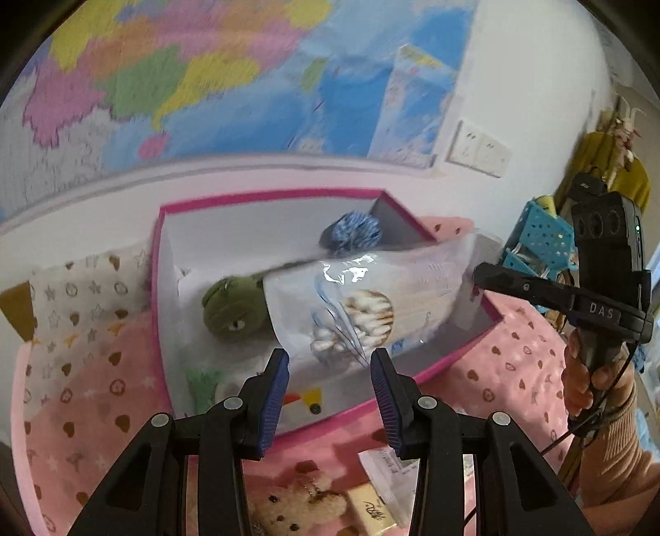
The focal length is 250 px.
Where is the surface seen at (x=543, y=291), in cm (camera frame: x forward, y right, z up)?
(16.6, 18.6, -0.1)

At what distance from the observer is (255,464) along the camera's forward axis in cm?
17.3

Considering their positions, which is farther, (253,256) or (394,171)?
(394,171)

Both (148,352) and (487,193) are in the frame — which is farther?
(487,193)

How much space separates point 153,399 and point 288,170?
0.299 metres

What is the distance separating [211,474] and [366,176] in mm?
378

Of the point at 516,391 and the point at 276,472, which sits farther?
the point at 516,391

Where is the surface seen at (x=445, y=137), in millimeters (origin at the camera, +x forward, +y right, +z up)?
(344, 194, 259)

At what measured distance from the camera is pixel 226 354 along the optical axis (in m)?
0.236

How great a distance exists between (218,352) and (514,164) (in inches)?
29.73

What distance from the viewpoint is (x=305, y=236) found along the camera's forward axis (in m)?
0.342

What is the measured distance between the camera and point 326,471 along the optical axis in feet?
0.599

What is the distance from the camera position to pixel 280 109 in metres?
0.223

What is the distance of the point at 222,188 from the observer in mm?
264

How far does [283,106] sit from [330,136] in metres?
0.074

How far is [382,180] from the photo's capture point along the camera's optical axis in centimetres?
36.3

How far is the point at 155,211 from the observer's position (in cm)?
23.6

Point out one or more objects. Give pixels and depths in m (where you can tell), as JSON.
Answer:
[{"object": "open pink box", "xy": [264, 196], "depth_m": 0.267}, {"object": "blue basket", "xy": [540, 239], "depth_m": 0.665}, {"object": "small beige packet", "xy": [371, 511]}, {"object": "tan teddy bear", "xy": [297, 507], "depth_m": 0.135}]
